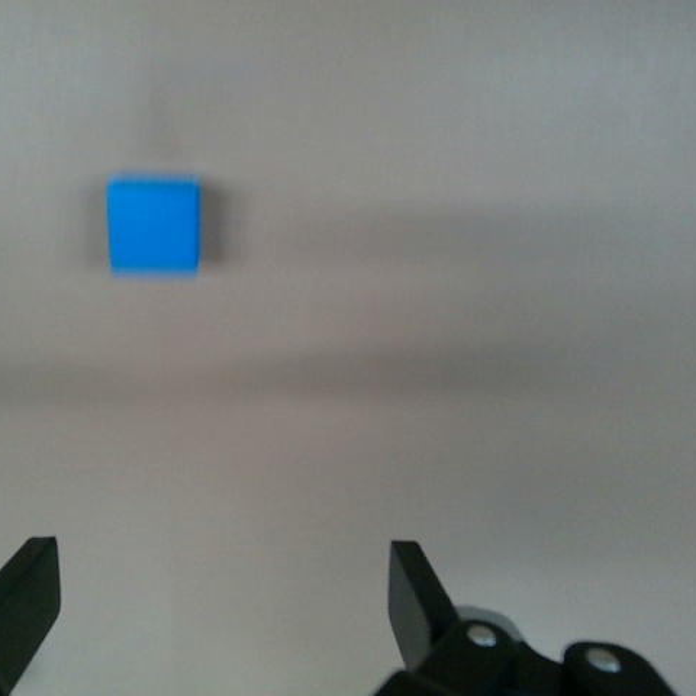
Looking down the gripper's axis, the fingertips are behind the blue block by 6.0 inches.
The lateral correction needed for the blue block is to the left.
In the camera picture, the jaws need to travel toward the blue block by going up.
